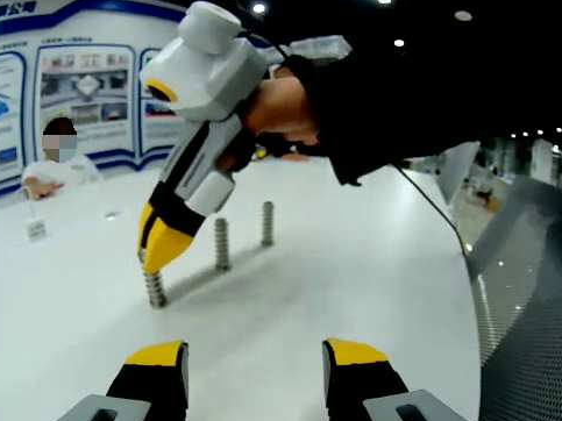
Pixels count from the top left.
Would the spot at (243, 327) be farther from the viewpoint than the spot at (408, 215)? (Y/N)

N

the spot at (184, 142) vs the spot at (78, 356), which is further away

The spot at (184, 142), it's more distant.

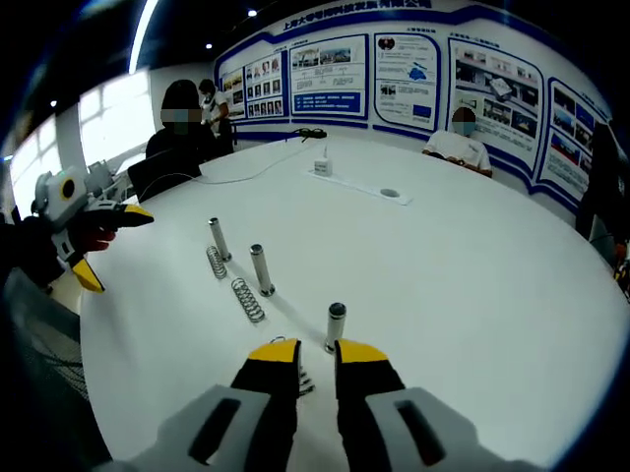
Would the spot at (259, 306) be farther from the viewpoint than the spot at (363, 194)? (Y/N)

N

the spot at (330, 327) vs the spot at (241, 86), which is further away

The spot at (241, 86), it's more distant.

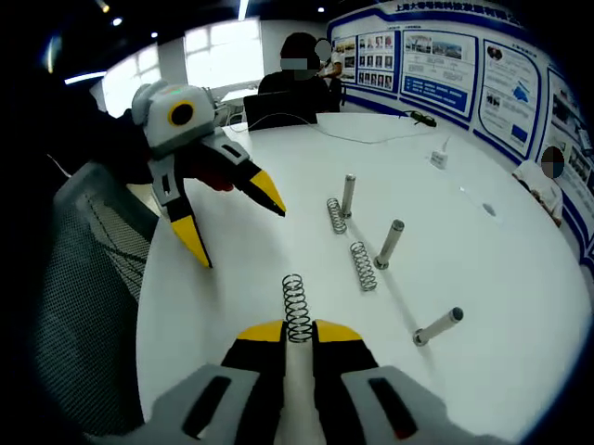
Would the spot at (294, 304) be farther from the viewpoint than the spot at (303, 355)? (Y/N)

Y

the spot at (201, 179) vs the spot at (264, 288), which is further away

The spot at (201, 179), it's more distant.

